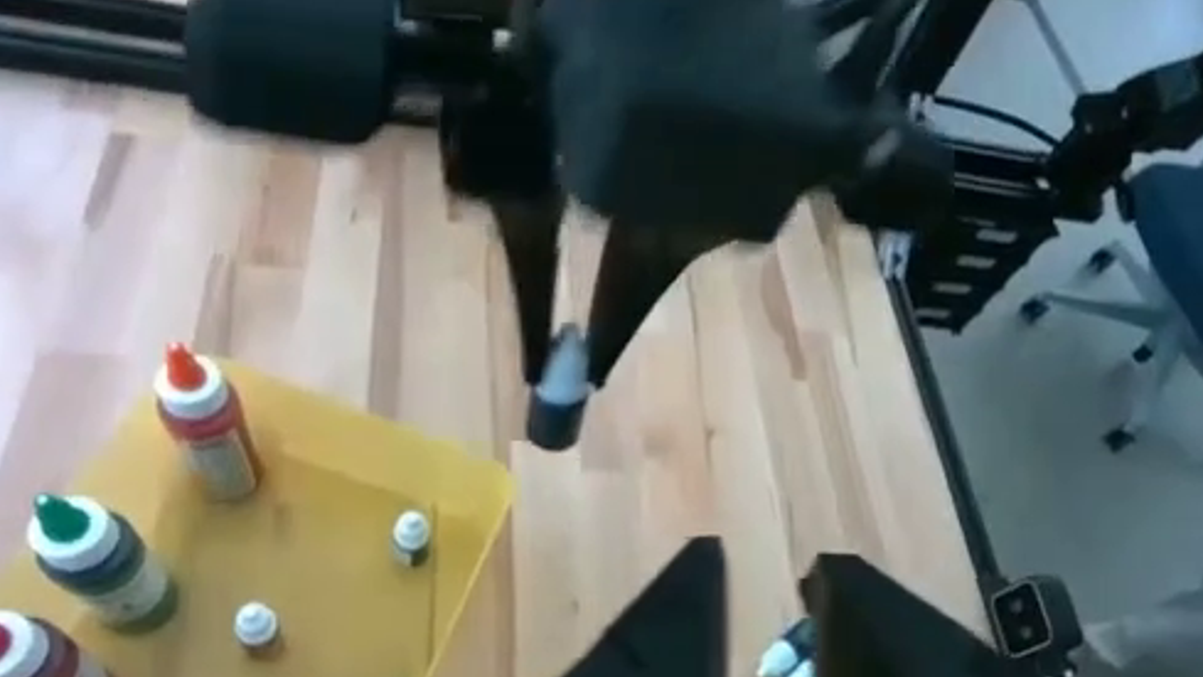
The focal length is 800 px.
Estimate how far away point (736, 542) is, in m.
0.519
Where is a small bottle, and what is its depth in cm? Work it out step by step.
Position in the image: (99, 564)
Opposite edges: (73, 594), (129, 525)
Size in pixels = √((129 - 73)² + (594 - 525)²) = 89 px
Actual size ≈ 3.6 cm
Depth = focal length · actual size / size in pixels = 800 · 3.6 / 89 = 32.4 cm
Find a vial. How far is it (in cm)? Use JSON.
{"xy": [412, 528], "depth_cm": 43.0}
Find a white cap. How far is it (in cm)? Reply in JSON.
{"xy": [252, 619], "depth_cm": 37.3}
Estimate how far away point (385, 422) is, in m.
0.419
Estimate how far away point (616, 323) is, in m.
0.239
